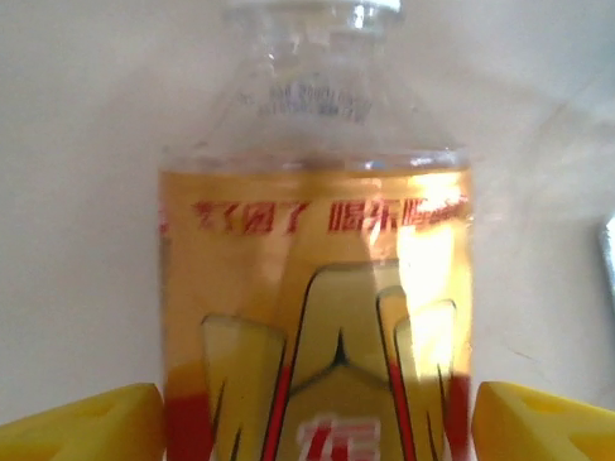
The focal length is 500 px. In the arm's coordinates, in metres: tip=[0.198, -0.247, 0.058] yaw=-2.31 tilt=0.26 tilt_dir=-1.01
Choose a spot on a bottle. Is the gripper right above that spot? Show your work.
Bottle: pixel (316, 211)
Where the gripper would land: (318, 409)
Offset right in the image ≈ 0.000 m
Offset up in the image ≈ 0.040 m
Image right, in the arm's axes = (cos(yaw), sin(yaw)) = (cos(-2.31), sin(-2.31)) = (-0.674, -0.739)
Image up, in the arm's axes = (-sin(yaw), cos(yaw)) = (0.739, -0.674)
Move = offset right × image right + offset up × image up = 0.000 × (-0.674, -0.739) + 0.040 × (0.739, -0.674) = (0.030, -0.027) m
New position = tip + move = (0.198, -0.247) + (0.030, -0.027) = (0.228, -0.274) m
Length of the move = √(0.030² + (-0.027)²) = 0.040 m
Lined up (within 0.02 m)? 0.040 ≥ 0.02, so no
